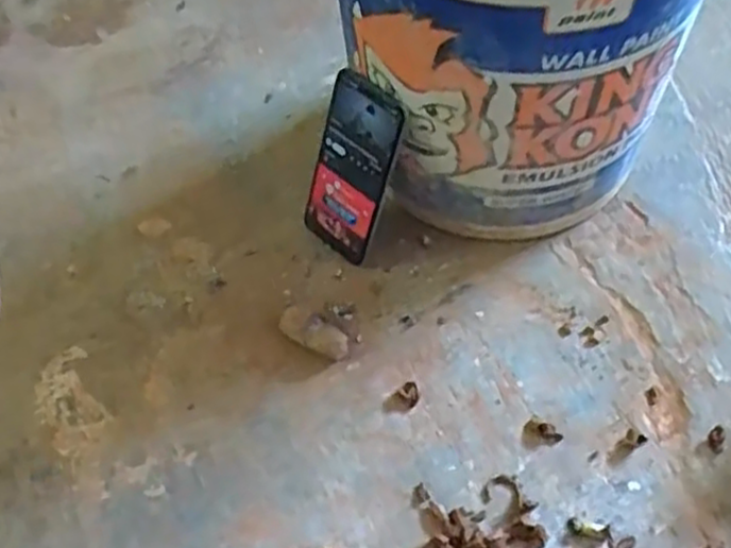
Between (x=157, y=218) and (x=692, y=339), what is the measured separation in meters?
0.479

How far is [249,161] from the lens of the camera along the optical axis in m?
0.768

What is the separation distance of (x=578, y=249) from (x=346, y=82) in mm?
251

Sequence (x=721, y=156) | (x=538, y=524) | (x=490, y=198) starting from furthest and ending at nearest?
1. (x=721, y=156)
2. (x=490, y=198)
3. (x=538, y=524)

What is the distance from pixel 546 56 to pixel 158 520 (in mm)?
428

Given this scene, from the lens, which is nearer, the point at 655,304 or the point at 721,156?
the point at 655,304

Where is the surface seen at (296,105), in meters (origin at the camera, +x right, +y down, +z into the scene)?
(-0.069, -0.170, 0.803)

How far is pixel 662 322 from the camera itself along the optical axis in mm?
659

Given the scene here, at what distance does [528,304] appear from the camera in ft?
2.208

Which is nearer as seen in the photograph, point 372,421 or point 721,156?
point 372,421

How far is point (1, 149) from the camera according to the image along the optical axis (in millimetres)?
788

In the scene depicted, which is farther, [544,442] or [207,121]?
[207,121]

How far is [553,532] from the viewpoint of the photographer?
1.891 ft

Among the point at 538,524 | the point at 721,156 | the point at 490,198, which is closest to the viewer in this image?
the point at 538,524

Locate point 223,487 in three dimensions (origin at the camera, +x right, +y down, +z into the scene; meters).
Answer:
(-0.107, 0.161, 0.600)

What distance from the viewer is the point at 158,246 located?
721 mm

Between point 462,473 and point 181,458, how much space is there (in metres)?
0.216

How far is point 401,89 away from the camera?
59.7 cm

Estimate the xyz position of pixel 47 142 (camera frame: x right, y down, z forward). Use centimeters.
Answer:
(-31.3, -12.9, 78.1)

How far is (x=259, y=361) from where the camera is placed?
651 millimetres

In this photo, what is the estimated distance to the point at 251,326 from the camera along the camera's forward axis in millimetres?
667

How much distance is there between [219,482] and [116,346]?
15.2 centimetres

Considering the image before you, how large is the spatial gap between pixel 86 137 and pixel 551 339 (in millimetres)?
480
